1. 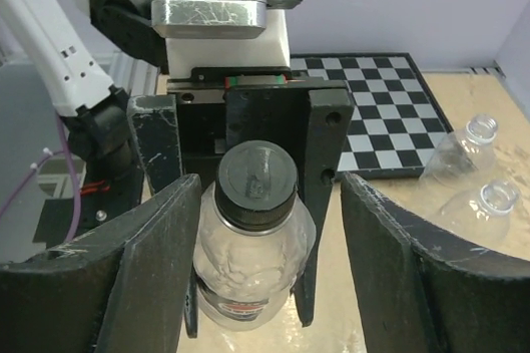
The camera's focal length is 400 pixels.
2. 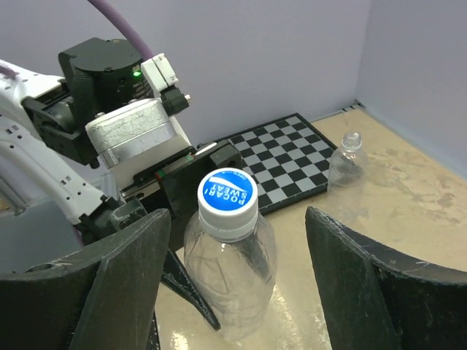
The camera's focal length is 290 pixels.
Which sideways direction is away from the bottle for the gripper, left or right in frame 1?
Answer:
left
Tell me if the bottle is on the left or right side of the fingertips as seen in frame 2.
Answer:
right
